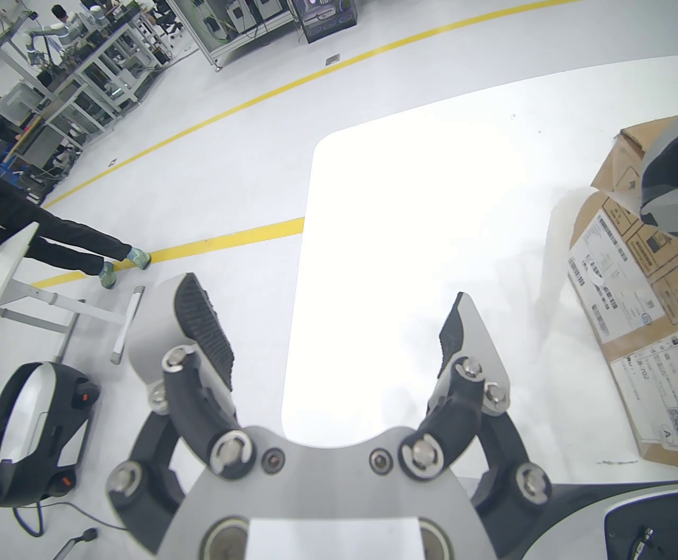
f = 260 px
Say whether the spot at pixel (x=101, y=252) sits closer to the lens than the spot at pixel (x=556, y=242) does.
nope
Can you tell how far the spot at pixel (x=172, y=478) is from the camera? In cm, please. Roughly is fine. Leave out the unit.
7
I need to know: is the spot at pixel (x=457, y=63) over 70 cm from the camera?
yep
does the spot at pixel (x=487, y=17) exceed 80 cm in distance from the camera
yep
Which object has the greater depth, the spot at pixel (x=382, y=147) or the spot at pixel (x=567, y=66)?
spot at pixel (x=567, y=66)
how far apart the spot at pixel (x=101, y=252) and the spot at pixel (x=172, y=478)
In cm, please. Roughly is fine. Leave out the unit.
205
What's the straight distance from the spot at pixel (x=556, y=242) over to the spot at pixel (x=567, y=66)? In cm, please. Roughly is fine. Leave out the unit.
167
